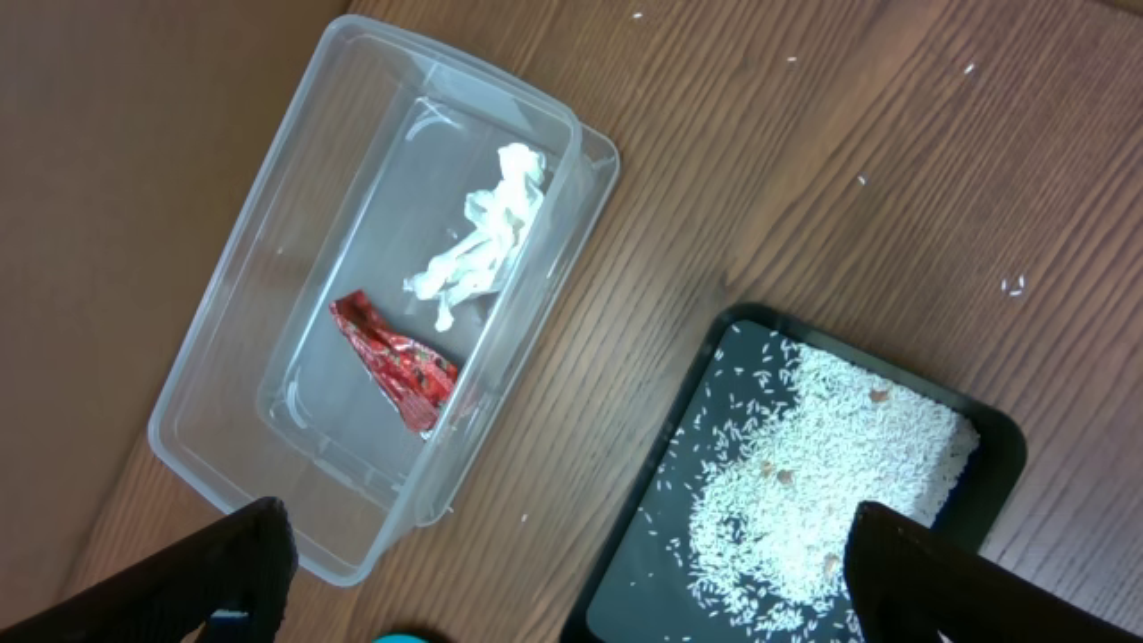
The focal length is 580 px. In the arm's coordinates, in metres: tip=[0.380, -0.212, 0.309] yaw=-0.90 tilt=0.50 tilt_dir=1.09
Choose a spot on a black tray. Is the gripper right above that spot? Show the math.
Black tray: pixel (977, 497)
Where the gripper would land: (668, 379)
Error right in the image ≈ 0.188 m
Error up in the image ≈ -0.066 m
Image right, in the arm's axes = (cos(yaw), sin(yaw)) = (cos(-0.90), sin(-0.90)) = (0.622, -0.783)
Image up, in the arm's axes = (-sin(yaw), cos(yaw)) = (0.783, 0.622)
Move = error right × image right + error up × image up = 0.188 × (0.622, -0.783) + (-0.066) × (0.783, 0.622) = (0.065, -0.188) m
Target = tip + move = (0.380, -0.212) + (0.065, -0.188) = (0.445, -0.400) m
Length of the move = √(0.065² + (-0.188)²) = 0.199 m
Lined up (within 0.02 m)? 0.199 ≥ 0.02, so no
